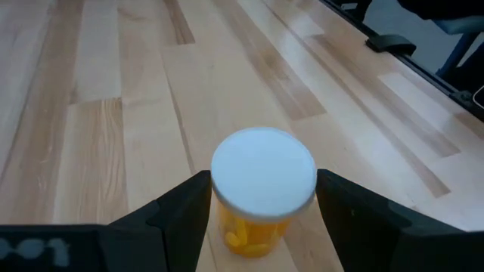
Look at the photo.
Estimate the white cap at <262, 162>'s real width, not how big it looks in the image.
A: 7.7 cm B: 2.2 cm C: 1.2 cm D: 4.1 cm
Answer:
D
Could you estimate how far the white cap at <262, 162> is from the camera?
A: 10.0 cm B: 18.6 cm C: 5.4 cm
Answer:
A
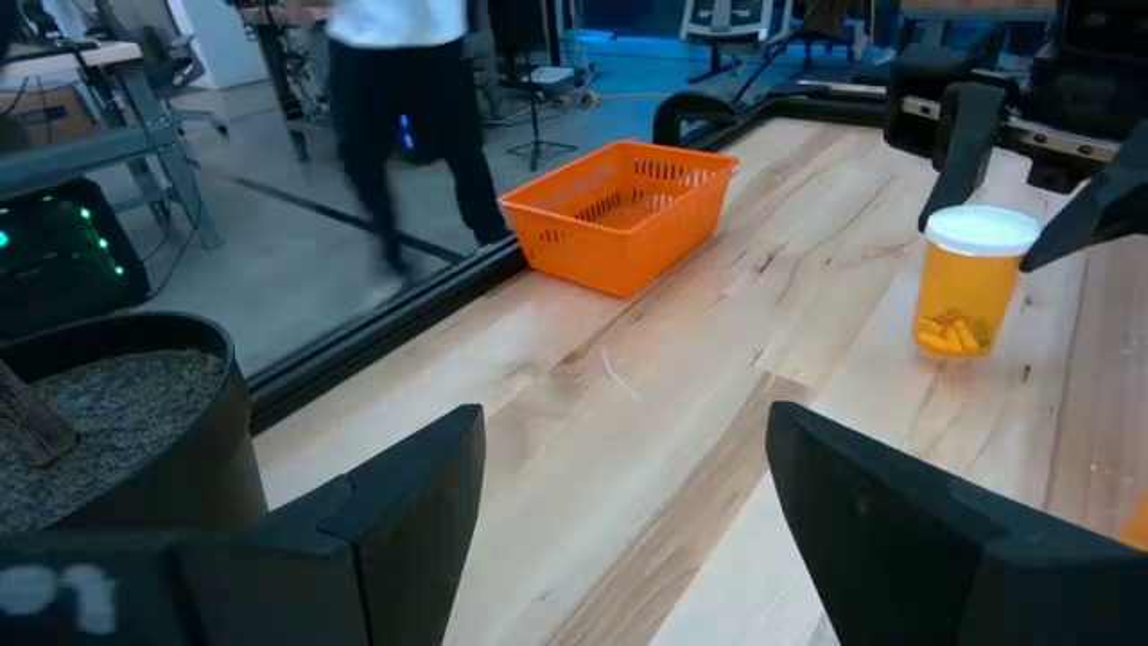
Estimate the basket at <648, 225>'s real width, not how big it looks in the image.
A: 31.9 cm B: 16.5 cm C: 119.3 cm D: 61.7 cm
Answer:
B
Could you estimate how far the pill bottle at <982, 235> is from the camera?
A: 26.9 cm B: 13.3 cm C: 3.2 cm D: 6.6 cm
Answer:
A
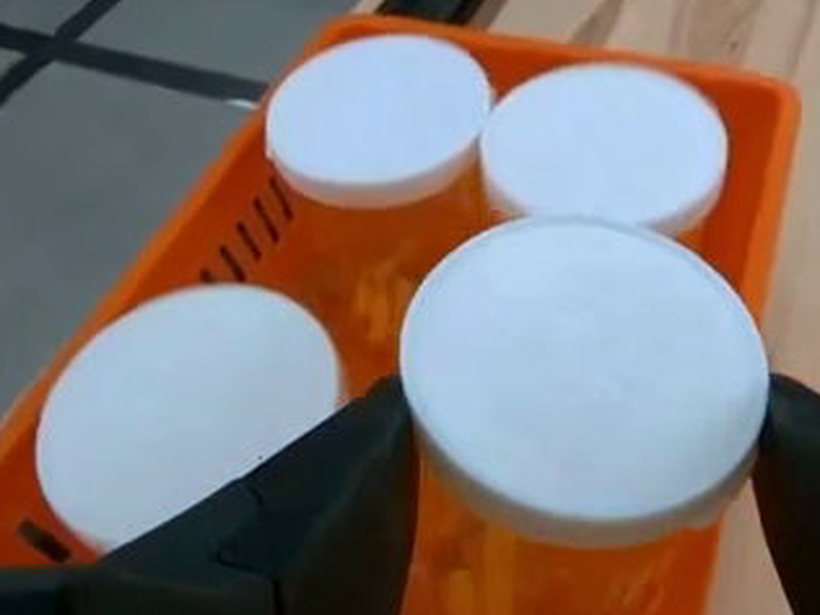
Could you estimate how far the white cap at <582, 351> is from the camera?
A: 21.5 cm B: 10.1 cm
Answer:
B
